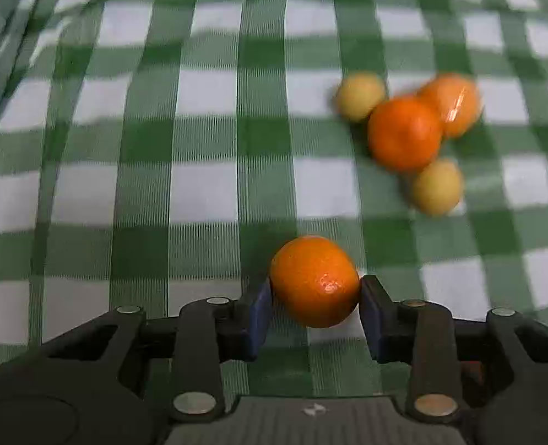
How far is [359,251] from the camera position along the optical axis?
0.191 meters

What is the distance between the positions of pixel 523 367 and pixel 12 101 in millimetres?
268

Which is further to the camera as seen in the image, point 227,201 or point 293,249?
point 227,201

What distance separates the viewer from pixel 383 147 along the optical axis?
0.640 ft

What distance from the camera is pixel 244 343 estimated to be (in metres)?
0.101

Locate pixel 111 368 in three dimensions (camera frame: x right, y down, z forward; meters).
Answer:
(-0.032, 0.028, 0.071)

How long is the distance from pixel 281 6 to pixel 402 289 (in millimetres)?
188

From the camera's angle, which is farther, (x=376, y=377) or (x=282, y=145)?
(x=282, y=145)

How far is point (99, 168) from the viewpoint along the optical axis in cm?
19.6

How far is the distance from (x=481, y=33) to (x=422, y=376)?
0.859 ft

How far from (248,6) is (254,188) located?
0.128m

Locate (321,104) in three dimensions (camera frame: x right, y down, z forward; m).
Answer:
(0.025, -0.064, 0.217)

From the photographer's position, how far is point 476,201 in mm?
204

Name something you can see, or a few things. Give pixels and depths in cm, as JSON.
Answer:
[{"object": "orange mandarin", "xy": [315, 281], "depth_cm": 13.6}]

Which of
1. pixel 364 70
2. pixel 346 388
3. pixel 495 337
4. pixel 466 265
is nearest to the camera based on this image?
pixel 495 337

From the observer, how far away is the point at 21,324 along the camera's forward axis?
0.166m

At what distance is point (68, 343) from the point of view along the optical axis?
3.12 inches

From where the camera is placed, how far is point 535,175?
0.207 meters
